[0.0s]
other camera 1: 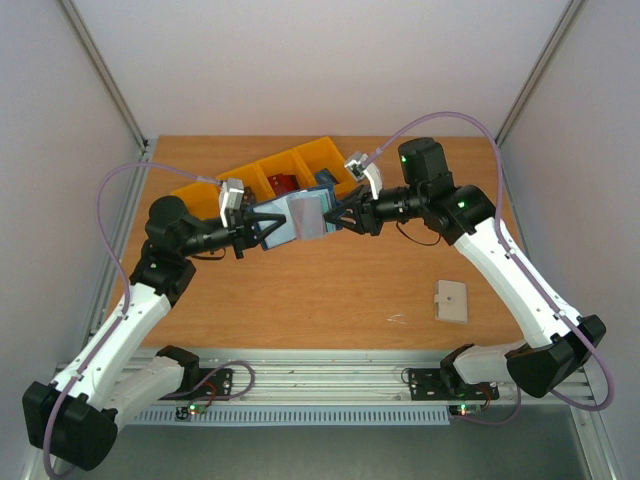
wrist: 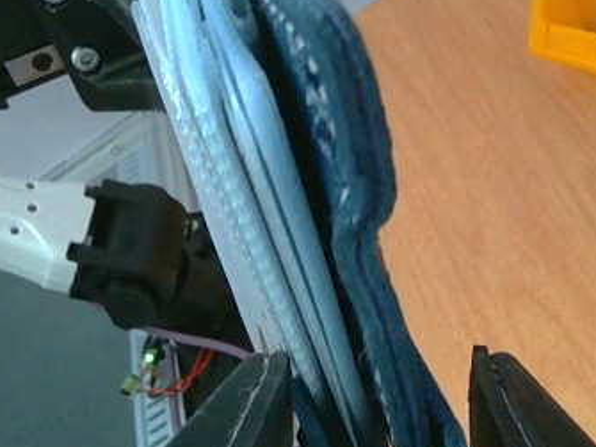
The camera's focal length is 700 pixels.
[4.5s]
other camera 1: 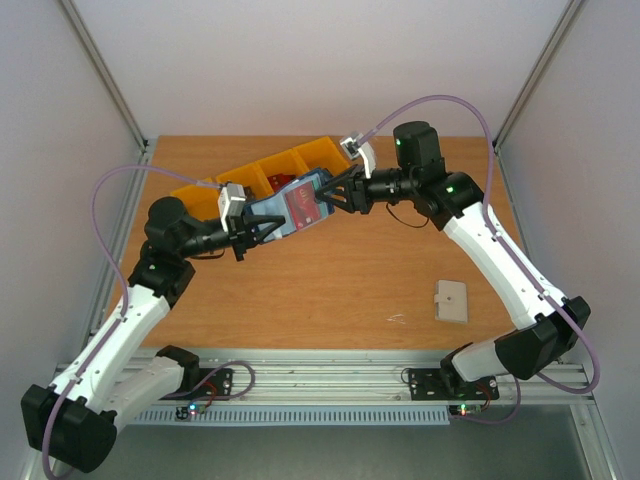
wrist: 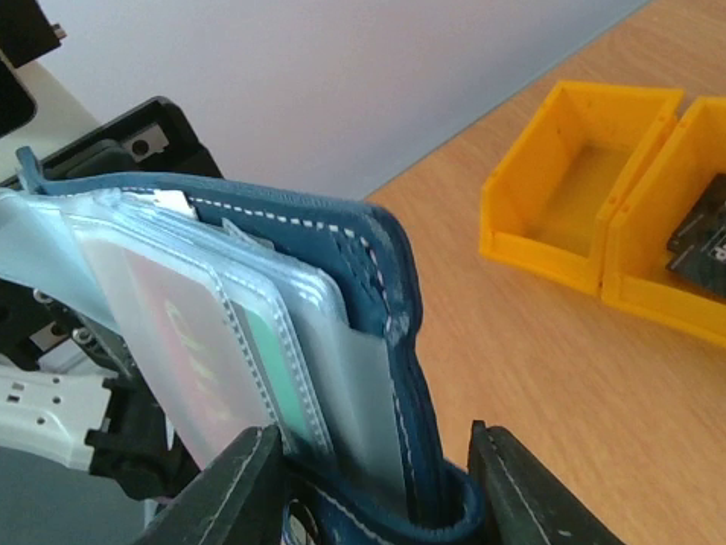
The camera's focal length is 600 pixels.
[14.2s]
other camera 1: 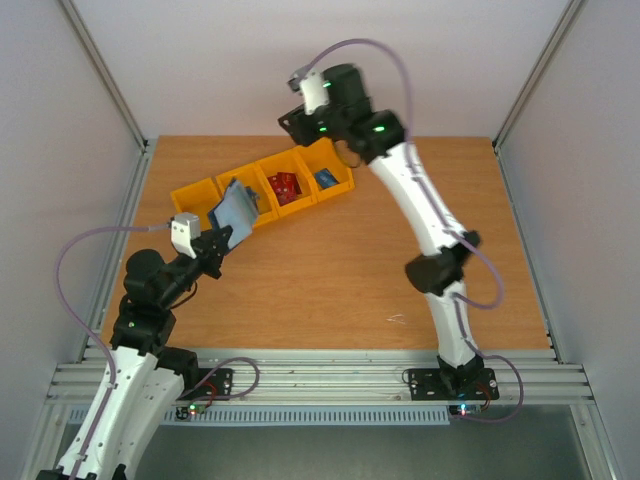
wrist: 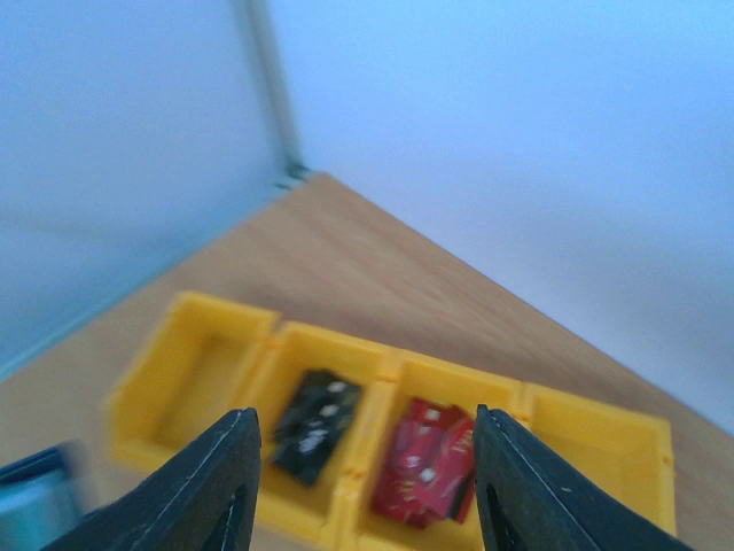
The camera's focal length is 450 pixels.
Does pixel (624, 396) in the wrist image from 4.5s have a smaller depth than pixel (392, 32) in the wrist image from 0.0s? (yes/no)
yes
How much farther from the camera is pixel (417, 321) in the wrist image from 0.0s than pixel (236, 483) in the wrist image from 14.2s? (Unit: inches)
16.5in
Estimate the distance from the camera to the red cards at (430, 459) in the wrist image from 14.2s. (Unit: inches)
16.9in
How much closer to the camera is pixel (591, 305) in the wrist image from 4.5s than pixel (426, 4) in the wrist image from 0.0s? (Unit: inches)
5.9in
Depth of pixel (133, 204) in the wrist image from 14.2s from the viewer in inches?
24.0in
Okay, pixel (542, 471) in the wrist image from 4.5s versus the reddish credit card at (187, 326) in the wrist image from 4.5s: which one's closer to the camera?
pixel (542, 471) in the wrist image from 4.5s
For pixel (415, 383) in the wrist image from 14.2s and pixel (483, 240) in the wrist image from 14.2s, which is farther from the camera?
pixel (483, 240) in the wrist image from 14.2s
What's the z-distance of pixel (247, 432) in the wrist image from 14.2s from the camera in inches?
3.3in
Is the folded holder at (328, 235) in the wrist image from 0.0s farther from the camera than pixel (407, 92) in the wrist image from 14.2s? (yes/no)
no
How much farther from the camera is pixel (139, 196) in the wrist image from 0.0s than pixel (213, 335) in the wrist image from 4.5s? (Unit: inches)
16.1in
